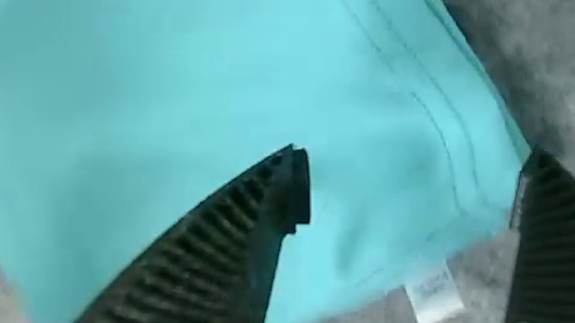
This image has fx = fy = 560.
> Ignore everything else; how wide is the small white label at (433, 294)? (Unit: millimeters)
About 17 millimeters.
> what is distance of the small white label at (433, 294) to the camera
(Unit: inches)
About 7.1 inches.
